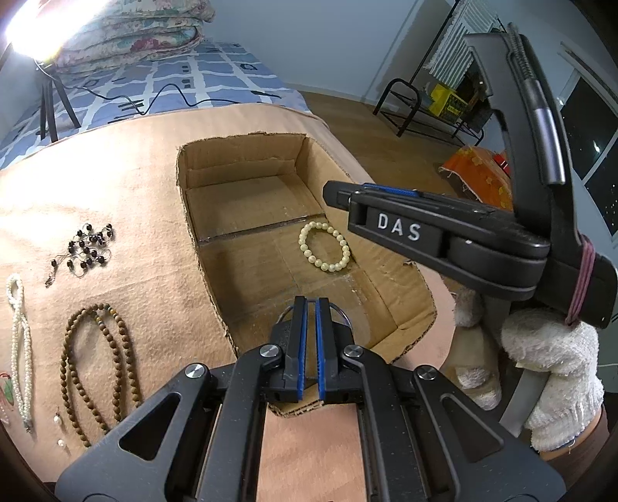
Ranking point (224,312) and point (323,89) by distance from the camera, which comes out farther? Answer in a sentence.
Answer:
It would be point (323,89).
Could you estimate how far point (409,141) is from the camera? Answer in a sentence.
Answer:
It's about 154.6 centimetres away.
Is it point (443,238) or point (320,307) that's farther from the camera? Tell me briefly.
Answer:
Looks like point (320,307).
